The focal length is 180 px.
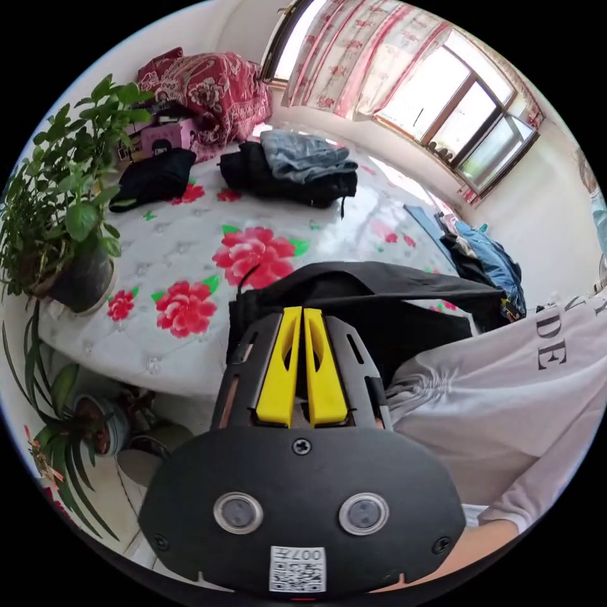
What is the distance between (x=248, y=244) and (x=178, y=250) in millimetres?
187

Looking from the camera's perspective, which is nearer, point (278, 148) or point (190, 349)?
point (190, 349)

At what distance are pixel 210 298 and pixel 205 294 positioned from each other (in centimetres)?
1.5

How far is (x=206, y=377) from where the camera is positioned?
0.289 m

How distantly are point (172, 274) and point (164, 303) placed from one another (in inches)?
3.01

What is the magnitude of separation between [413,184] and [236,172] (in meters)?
1.854

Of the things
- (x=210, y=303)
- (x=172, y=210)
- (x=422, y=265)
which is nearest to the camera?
(x=210, y=303)

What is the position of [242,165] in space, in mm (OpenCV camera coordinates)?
(-199, -454, 441)

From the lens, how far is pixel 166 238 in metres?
0.373

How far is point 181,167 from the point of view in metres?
0.389

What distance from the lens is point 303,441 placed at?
49 millimetres

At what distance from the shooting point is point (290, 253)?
0.467 metres

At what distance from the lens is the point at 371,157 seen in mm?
1306

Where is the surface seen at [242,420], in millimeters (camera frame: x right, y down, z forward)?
(-24, 43, 57)

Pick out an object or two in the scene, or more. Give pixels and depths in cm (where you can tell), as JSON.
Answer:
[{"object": "pants", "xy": [379, 297]}, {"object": "bed", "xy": [190, 246], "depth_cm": 38.5}]

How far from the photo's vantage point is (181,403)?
0.857m

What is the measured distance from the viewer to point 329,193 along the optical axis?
53.2 cm

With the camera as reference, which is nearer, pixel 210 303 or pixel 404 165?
pixel 210 303
